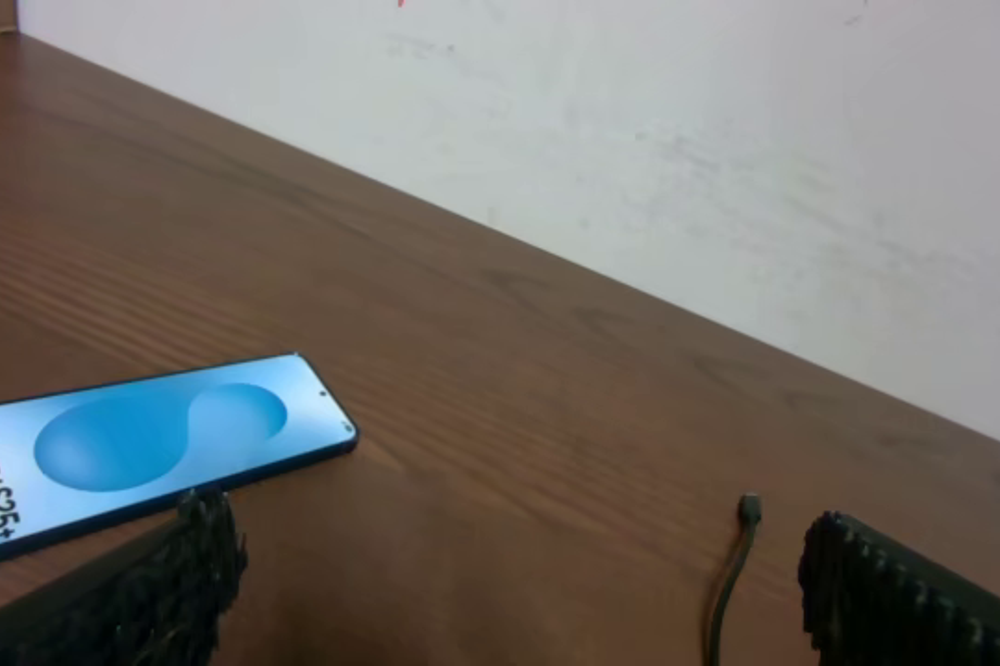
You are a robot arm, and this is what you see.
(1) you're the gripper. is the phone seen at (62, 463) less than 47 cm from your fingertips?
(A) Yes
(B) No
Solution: A
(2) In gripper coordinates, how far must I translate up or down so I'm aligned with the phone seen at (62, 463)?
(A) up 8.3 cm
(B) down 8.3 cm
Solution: B
